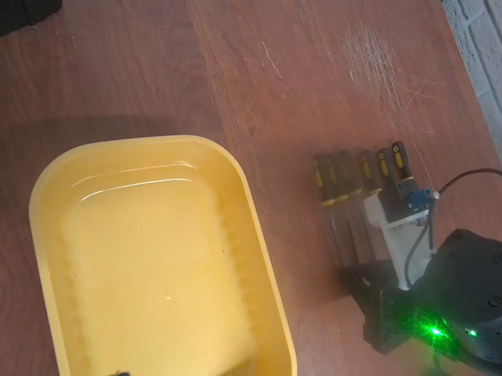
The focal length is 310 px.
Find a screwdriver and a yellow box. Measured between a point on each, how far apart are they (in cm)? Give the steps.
Screwdriver: pixel (326, 189), depth ~ 41.9 cm
Yellow box: pixel (161, 292), depth ~ 29.5 cm
Gap in the image plane ~ 20.3 cm
Depth gap = 41.9 - 29.5 = 12.4 cm
Distance = sqrt(gap in the image plane**2 + depth gap**2) = sqrt(20.3**2 + 12.4**2) = 23.8 cm
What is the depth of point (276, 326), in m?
0.29
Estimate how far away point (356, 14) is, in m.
0.55
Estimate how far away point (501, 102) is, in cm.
68.4
